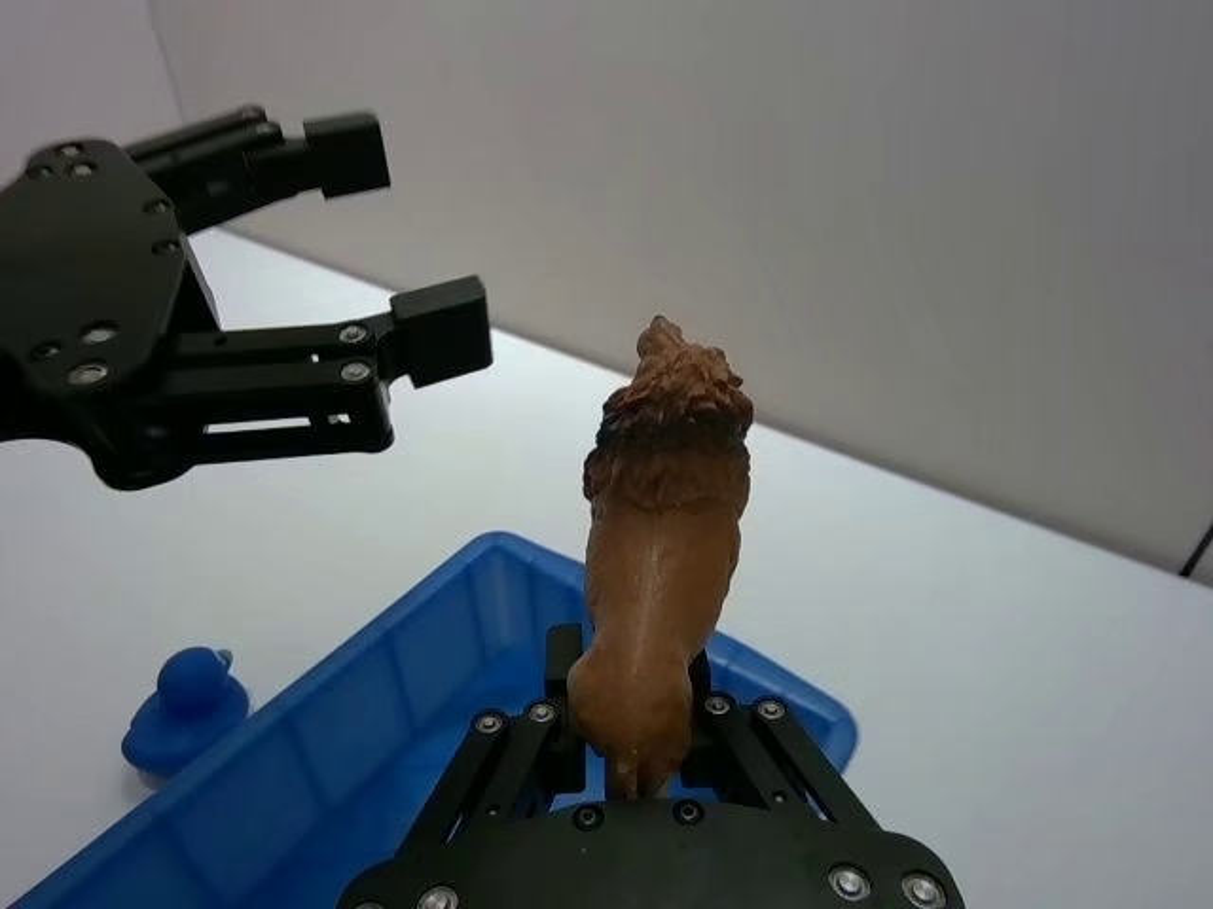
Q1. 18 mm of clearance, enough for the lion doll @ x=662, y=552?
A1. No

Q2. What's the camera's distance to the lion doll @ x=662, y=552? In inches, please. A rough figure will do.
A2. 6

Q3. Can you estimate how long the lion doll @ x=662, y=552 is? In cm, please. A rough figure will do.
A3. 9

